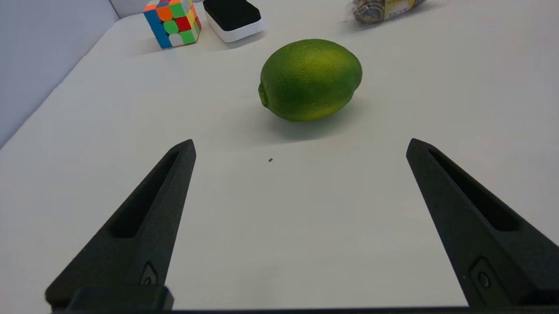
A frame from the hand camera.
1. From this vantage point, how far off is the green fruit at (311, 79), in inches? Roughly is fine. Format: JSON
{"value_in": 8}
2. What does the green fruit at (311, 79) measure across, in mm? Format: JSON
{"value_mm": 84}
